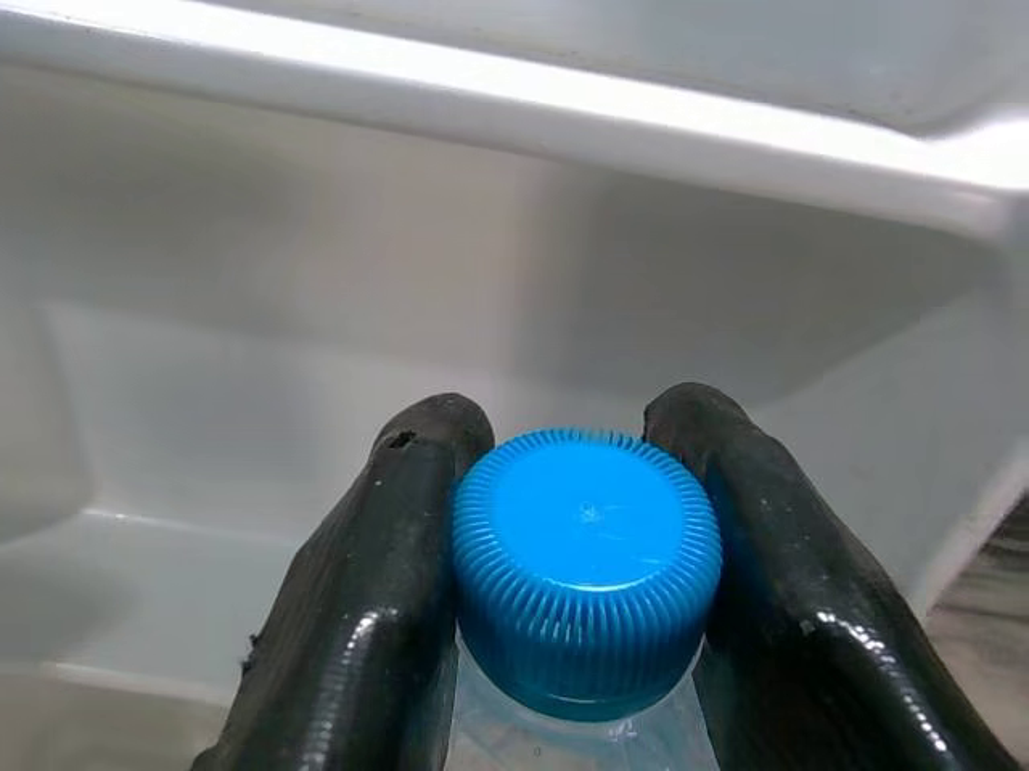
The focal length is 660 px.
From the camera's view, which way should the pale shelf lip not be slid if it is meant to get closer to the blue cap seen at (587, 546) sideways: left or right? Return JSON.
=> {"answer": "right"}
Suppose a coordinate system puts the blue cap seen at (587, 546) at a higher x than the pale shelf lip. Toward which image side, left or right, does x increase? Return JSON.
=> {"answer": "left"}
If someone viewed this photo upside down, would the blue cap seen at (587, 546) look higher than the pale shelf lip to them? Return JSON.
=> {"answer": "yes"}
